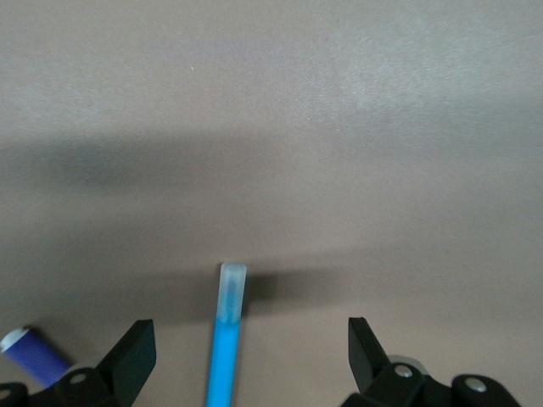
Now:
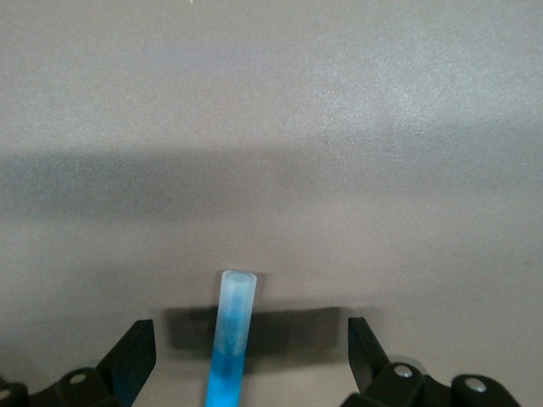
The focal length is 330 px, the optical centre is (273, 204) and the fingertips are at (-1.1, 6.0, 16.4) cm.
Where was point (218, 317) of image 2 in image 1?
[219, 295]
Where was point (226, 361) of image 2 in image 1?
[225, 328]
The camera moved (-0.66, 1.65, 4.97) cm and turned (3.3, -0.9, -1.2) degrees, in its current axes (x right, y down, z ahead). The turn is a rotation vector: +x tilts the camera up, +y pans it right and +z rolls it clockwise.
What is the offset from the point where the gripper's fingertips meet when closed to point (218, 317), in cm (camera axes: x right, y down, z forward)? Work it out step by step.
In image 1: (219, 295)
Lens distortion: small
Without the rotation = (219, 295) rotated by (-3.3, 0.9, 1.2) degrees = (221, 314)
Disparity in x = 221 - 218 = 3 px, too small to triangulate
Depth ≈ 14.6 cm
Right of the camera = (x - centre x) · depth / focal length = (218 - 273) · 14.6 / 330 = -2.4 cm
Down from the camera = (y - centre y) · depth / focal length = (317 - 204) · 14.6 / 330 = 5.0 cm
Offset = (right, down, depth) - fingertips = (-2.4, 5.0, 14.6) - (-1.1, 6.0, 16.4) = (-1.3, -1.0, -1.8) cm
Between the fingers? maybe
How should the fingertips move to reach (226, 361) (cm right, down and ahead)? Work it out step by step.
In image 1: (225, 328)
Lens distortion: small
Without the rotation = (225, 328) rotated by (-3.3, 0.9, 1.2) degrees = (226, 349)
Disparity in y = 349 - 361 = -12 px
Pixels from centre = 349 - 204 = 145 px
Depth = (focal length · move down - pixels from centre · move ahead) / disparity = (330 · 1.65 - 145 · 4.97) / (-12) = (544.5 - 720.65) / (-12) = -176.15 / (-12) = 14.7 cm
Right of the camera = (x - centre x) · depth / focal length = (226 - 273) · 14.7 / 330 = -2.1 cm
Down from the camera = (y - centre y) · depth / focal length = (361 - 204) · 14.7 / 330 = 7.0 cm
Offset = (right, down, depth) - fingertips = (-2.1, 7.0, 14.7) - (-1.1, 6.0, 16.4) = (-1.0, 1.0, -1.7) cm
Between the fingers? yes
